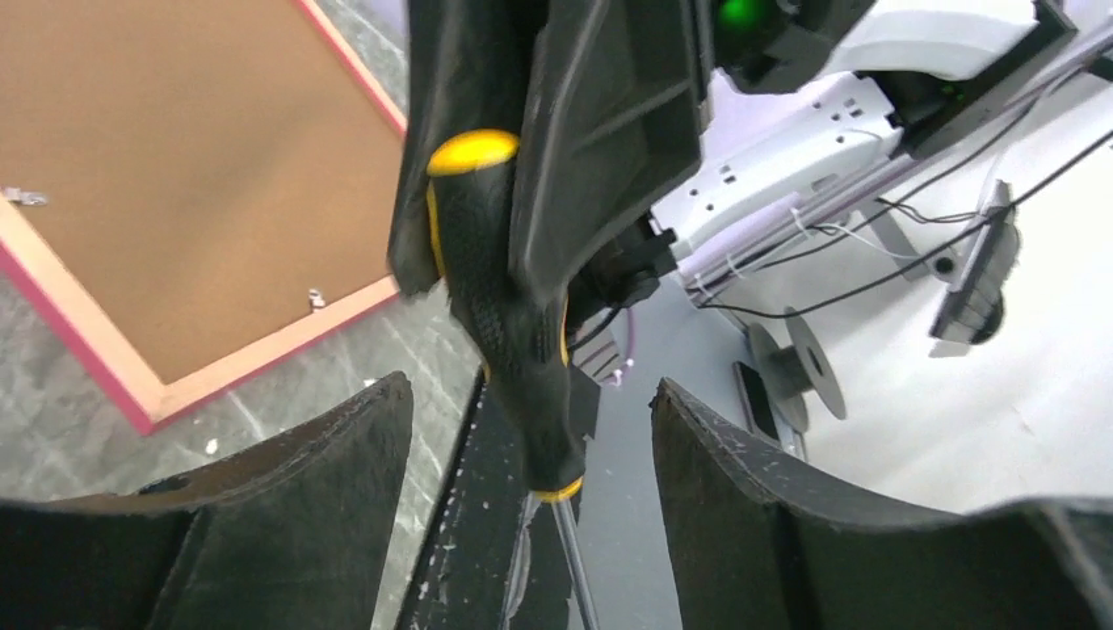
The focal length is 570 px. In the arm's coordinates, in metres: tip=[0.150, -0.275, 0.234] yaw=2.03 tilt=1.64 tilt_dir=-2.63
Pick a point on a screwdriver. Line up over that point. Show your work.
Screwdriver: pixel (512, 324)
Going straight down, the gripper lands at: (531, 385)
Gap right in the picture ≈ -0.020 m
Gap up in the picture ≈ -0.001 m
Picture right, in the arm's axes = (cos(yaw), sin(yaw)) = (cos(2.03), sin(2.03)) = (-0.443, 0.896)
Picture up, in the arm's axes = (-sin(yaw), cos(yaw)) = (-0.896, -0.443)
Move = gap right × picture right + gap up × picture up = -0.020 × (-0.443, 0.896) + (-0.001) × (-0.896, -0.443) = (0.010, -0.017) m
New position = tip + move = (0.150, -0.275) + (0.010, -0.017) = (0.160, -0.292) m
Length of the move = √(0.010² + (-0.017)²) = 0.01972 m
Lined up already (within 0.02 m)? 0.01972 < 0.02, so yes
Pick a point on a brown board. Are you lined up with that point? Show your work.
Brown board: pixel (202, 138)
Going straight down, the gripper lands at: (531, 385)
Gap right in the picture ≈ -0.131 m
Gap up in the picture ≈ 0.260 m
Picture right, in the arm's axes = (cos(yaw), sin(yaw)) = (cos(2.03), sin(2.03)) = (-0.443, 0.896)
Picture up, in the arm's axes = (-sin(yaw), cos(yaw)) = (-0.896, -0.443)
Move = gap right × picture right + gap up × picture up = -0.131 × (-0.443, 0.896) + 0.260 × (-0.896, -0.443) = (-0.175, -0.233) m
New position = tip + move = (0.150, -0.275) + (-0.175, -0.233) = (-0.025, -0.508) m
Length of the move = √((-0.175)² + (-0.233)²) = 0.291 m
Lined up (within 0.02 m)? 0.291 ≥ 0.02, so no
